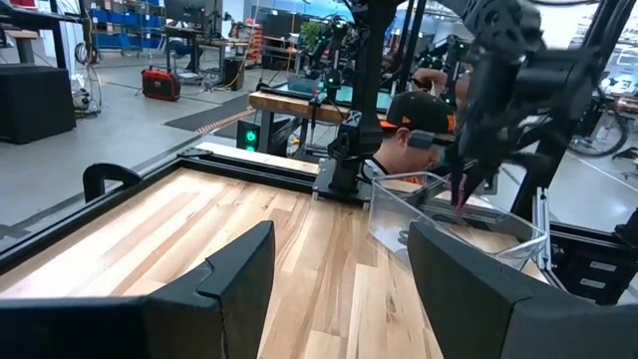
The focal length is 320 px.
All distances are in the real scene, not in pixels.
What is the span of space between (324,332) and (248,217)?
268 mm

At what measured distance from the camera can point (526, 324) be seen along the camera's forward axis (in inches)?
2.17

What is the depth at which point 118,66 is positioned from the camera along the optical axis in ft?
17.69

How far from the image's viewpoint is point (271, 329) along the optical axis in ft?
1.20

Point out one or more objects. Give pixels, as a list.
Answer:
- cable (461, 189)
- far-off bin (450, 215)

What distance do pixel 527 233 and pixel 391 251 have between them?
0.22 m

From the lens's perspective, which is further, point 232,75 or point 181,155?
point 232,75

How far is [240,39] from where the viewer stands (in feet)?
16.25

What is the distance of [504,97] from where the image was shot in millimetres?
412

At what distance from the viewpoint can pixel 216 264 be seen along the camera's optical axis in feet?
0.24

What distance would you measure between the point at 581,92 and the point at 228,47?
5516 millimetres

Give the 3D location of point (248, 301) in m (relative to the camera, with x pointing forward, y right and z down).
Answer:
(0.076, -0.017, 0.028)

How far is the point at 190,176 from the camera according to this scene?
0.70 metres

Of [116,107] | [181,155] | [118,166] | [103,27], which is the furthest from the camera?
[103,27]

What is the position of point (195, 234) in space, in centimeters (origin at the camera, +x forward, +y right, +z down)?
(50.7, -19.7, 8.3)

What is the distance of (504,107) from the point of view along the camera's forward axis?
0.41 meters

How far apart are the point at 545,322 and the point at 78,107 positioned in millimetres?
4523
